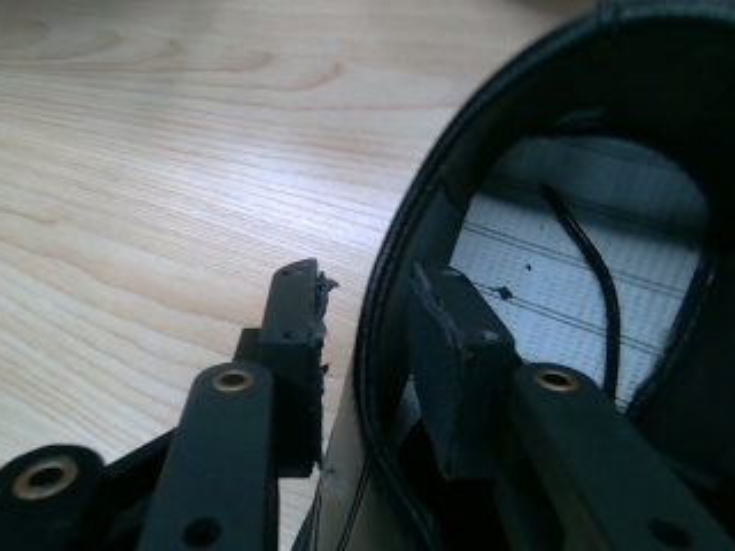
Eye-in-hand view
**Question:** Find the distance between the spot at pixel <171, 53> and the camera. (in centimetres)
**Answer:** It's 22.0 centimetres away.

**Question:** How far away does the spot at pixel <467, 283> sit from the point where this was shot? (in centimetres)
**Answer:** Roughly 9.7 centimetres.

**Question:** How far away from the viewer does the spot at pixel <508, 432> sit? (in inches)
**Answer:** I'd estimate 3.0 inches.

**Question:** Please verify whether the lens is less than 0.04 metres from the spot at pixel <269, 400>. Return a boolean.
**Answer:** False

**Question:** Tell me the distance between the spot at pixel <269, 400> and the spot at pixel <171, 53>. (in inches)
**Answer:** Straight line: 8.2 inches.

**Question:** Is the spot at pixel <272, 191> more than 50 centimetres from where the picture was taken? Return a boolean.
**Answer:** False

